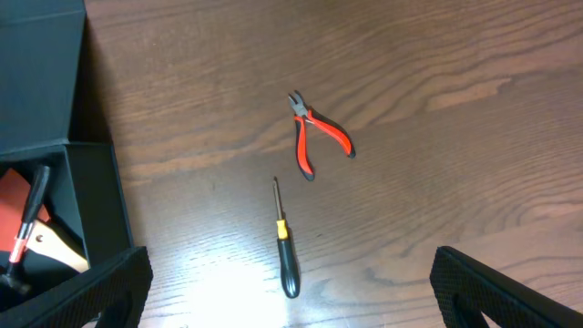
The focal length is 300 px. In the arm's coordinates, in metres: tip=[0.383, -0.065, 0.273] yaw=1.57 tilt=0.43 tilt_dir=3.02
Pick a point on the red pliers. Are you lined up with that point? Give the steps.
Red pliers: pixel (306, 115)
Spot straight below the gripper: (277, 190)
Gap right in the picture ≈ 0.035 m
Gap up in the picture ≈ 0.094 m
Picture right, in the arm's axes = (cos(yaw), sin(yaw)) = (cos(1.57), sin(1.57)) = (0.001, 1.000)
Picture up, in the arm's axes = (-sin(yaw), cos(yaw)) = (-1.000, 0.001)
Move = gap right * picture right + gap up * picture up = 0.035 * (0.001, 1.000) + 0.094 * (-1.000, 0.001) = (-0.094, 0.035) m
Target = tip + move = (0.383, -0.065) + (-0.094, 0.035) = (0.289, -0.030) m
Length of the move = sqrt((-0.094)^2 + 0.035^2) = 0.100 m
Lined up (within 0.02 m)? 0.100 >= 0.02, so no
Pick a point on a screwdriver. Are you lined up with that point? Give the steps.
Screwdriver: pixel (290, 271)
Spot straight below the gripper: (277, 190)
Gap right in the picture ≈ 0.016 m
Gap up in the picture ≈ -0.101 m
Picture right, in the arm's axes = (cos(yaw), sin(yaw)) = (cos(1.57), sin(1.57)) = (0.001, 1.000)
Picture up, in the arm's axes = (-sin(yaw), cos(yaw)) = (-1.000, 0.001)
Move = gap right * picture right + gap up * picture up = 0.016 * (0.001, 1.000) + (-0.101) * (-1.000, 0.001) = (0.101, 0.016) m
Target = tip + move = (0.383, -0.065) + (0.101, 0.016) = (0.484, -0.049) m
Length of the move = sqrt(0.101^2 + 0.016^2) = 0.102 m
Lined up (within 0.02 m)? 0.102 >= 0.02, so no
